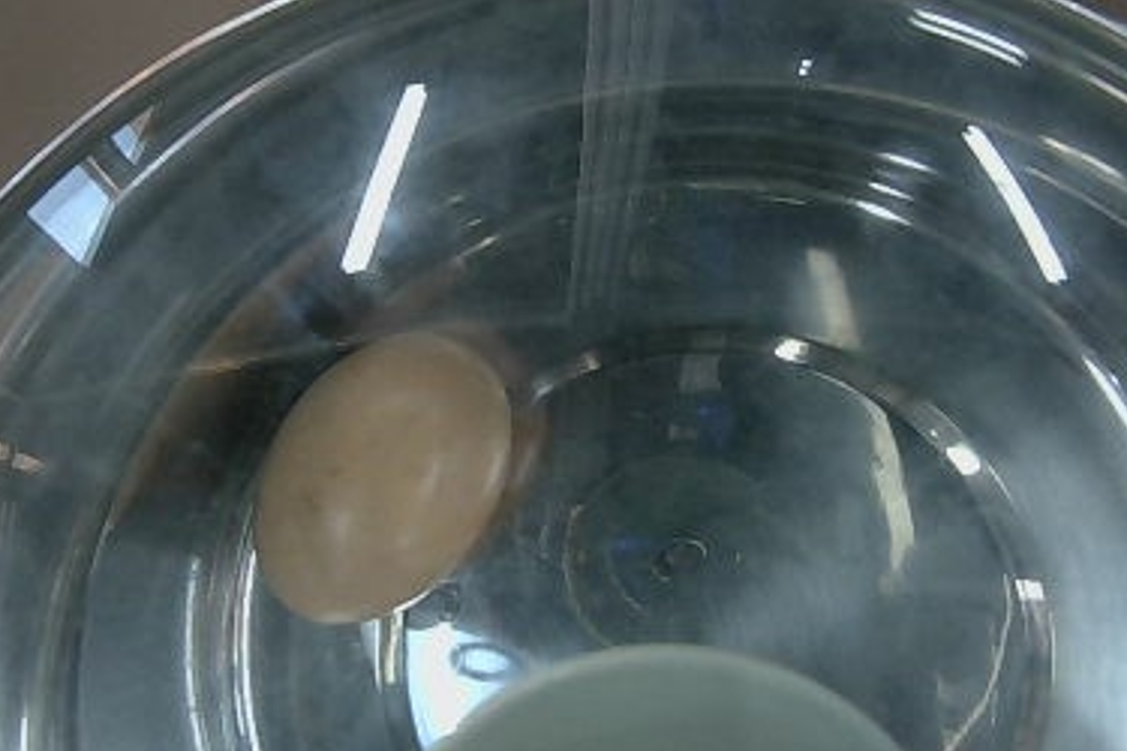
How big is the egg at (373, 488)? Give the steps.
Actual span ≈ 5.9 cm
Edges: (280, 600), (483, 358)
Span in the image = √((483 − 280)² + (600 − 358)²) = 316 px
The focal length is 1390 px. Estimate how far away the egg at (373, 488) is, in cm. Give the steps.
Depth = focal length × actual span / span in the image = 1390 × 5.9 / 316 = 26.0 cm
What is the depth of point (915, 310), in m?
0.255
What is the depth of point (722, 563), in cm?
28.4
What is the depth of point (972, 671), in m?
0.273
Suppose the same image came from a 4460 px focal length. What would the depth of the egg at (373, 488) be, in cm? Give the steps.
Depth = focal length × actual span / span in the image = 4460 × 5.9 / 316 = 83.3 cm
